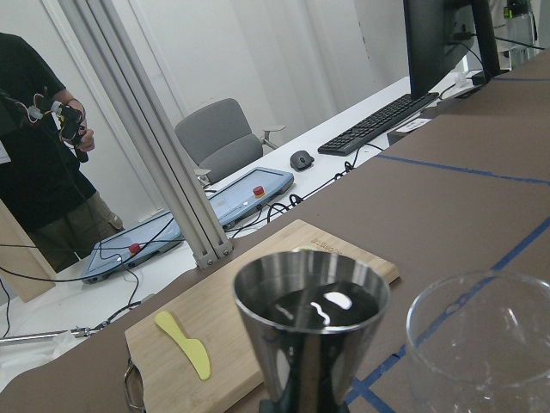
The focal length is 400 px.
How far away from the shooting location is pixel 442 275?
47.2 centimetres

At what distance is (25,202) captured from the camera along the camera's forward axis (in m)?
1.39

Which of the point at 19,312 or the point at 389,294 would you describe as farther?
the point at 19,312

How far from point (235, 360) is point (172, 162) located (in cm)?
31.9

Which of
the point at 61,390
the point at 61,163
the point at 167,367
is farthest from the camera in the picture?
the point at 61,163

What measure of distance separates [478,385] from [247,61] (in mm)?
2772

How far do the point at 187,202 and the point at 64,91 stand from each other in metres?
1.17

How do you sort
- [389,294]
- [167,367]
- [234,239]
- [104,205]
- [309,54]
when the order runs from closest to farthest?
[389,294], [167,367], [234,239], [104,205], [309,54]

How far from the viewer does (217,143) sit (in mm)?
2319

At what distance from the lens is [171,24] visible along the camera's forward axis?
7.931ft

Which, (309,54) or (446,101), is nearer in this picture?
(446,101)

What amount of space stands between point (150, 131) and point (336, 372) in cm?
52.3

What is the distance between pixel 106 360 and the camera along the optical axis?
0.57 m

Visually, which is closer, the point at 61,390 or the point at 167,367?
the point at 167,367

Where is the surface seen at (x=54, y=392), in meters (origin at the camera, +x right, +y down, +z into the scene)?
(-0.307, 0.256, 0.554)

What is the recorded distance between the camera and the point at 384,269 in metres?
0.49

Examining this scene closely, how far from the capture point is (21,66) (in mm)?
1397

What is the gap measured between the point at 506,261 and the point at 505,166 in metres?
0.23

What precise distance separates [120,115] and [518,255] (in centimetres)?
55.0

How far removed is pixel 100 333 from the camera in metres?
0.64

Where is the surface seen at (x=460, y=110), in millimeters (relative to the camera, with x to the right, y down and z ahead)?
(412, -219, 890)

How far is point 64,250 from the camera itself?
1468 millimetres

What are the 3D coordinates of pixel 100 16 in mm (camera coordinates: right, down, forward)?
(-236, -258, 536)
